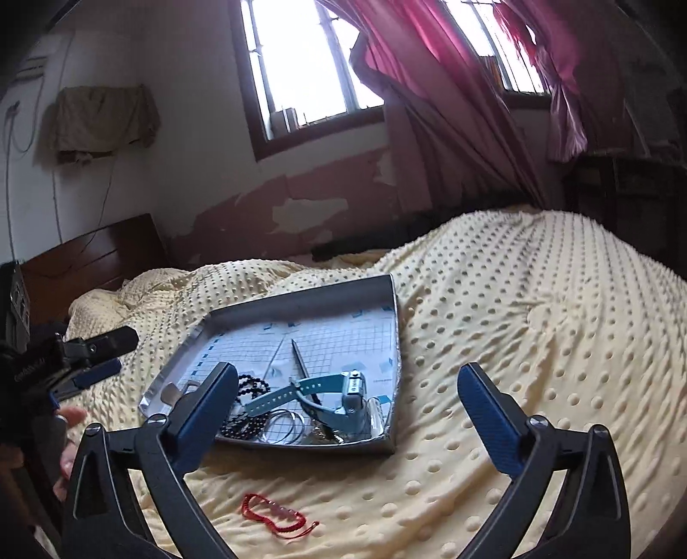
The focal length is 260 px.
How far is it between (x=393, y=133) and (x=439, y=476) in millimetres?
1116

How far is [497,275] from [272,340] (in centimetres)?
32.9

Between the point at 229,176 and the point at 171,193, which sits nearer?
the point at 229,176

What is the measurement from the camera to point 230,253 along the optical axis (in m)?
1.377

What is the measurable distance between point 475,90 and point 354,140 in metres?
0.569

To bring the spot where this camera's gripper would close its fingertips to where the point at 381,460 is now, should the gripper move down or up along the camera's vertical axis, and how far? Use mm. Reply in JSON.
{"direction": "down", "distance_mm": 92}

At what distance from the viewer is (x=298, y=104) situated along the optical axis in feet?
3.586

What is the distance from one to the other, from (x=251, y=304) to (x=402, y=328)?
26.4 centimetres

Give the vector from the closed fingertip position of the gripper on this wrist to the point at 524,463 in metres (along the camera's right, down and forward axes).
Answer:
(0.051, 0.014, -0.078)

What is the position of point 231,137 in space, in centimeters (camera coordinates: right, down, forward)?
(-59.1, -79.1, 111.1)

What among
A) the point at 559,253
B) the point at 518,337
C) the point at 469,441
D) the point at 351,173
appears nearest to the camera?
the point at 469,441

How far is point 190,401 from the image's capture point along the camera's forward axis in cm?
7.5

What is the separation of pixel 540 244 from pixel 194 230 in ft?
5.328

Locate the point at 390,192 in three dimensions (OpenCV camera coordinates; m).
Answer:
(0.197, -0.420, 1.073)

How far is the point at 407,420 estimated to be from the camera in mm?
199

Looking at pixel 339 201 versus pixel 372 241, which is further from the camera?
pixel 339 201

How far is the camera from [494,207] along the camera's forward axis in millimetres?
876

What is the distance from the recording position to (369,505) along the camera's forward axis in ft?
0.439

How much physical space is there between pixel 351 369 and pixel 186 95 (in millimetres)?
1739

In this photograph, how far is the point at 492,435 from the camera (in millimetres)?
71

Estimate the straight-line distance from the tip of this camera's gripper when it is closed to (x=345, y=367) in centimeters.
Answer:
16.1

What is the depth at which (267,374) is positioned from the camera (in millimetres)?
309

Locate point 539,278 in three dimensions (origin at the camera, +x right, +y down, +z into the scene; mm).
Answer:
(258, -15, 280)

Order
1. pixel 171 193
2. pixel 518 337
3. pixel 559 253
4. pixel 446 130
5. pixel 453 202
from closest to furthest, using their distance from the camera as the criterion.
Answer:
pixel 518 337 < pixel 559 253 < pixel 446 130 < pixel 453 202 < pixel 171 193

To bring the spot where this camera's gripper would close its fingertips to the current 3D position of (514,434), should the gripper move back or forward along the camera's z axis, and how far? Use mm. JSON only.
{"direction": "back", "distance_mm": 71}

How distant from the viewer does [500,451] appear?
0.064m

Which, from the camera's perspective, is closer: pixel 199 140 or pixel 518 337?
pixel 518 337
